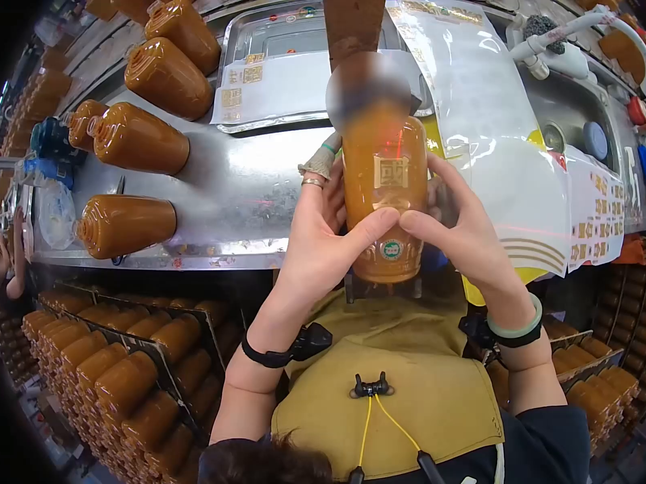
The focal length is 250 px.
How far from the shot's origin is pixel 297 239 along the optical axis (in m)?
0.22

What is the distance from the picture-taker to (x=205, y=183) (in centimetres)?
36.5

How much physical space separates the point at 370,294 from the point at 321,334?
9.1cm

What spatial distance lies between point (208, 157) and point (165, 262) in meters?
0.20

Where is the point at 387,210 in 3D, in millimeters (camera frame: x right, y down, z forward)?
(54, -27, 205)

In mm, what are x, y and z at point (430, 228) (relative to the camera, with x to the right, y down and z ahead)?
(93, -11, 201)

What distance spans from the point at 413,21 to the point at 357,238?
373mm

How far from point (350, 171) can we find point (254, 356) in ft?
0.78

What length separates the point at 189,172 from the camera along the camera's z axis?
365 mm

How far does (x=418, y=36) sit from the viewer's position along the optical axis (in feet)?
0.87

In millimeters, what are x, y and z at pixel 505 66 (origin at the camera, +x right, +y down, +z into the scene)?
(309, -312, 262)

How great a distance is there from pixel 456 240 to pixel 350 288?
0.519 ft

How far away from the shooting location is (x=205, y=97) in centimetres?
32.1

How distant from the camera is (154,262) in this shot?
1.253 feet

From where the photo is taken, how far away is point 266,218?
354mm

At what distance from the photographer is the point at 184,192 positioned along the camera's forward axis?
371mm

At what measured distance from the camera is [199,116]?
1.118 feet

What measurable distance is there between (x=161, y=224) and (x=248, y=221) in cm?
16.6
